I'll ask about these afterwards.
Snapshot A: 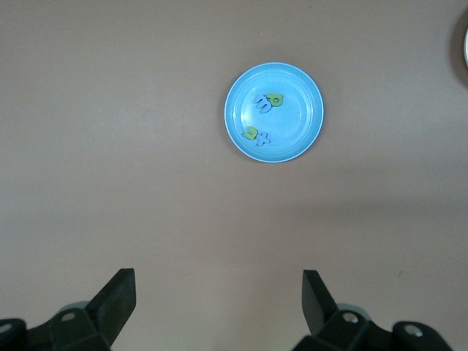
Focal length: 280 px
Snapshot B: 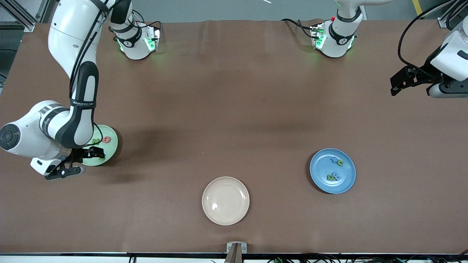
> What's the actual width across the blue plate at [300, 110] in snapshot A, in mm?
202
